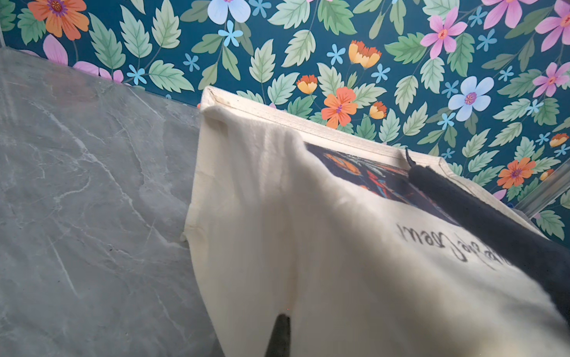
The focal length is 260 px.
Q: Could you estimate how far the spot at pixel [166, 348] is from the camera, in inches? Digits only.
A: 8.2
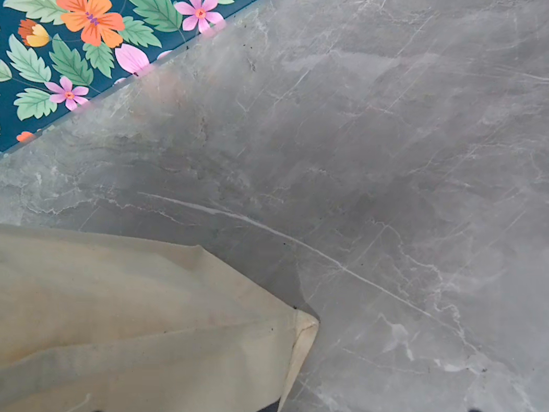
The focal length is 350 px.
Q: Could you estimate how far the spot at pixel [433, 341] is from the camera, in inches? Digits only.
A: 9.8
